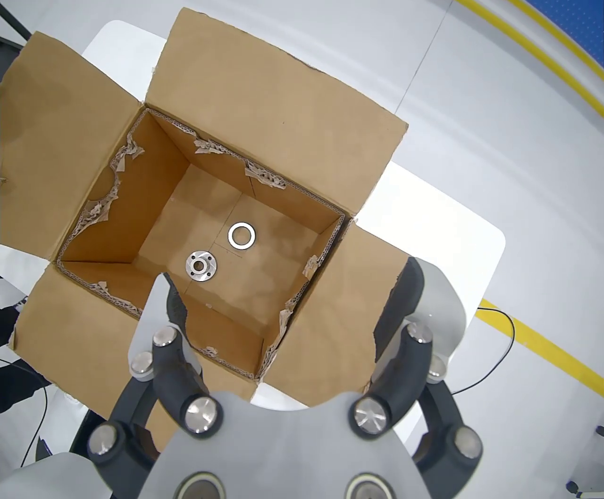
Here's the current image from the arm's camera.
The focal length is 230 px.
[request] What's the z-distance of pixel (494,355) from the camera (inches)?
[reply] 42.5 in
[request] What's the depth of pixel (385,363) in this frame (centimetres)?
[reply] 7.2 cm
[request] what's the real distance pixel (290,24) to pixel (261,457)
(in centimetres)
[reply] 168.6 cm
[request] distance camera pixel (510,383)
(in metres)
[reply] 1.081 m
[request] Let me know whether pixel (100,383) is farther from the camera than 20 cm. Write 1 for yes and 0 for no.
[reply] 1
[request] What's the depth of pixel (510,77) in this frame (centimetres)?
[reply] 120.8 cm
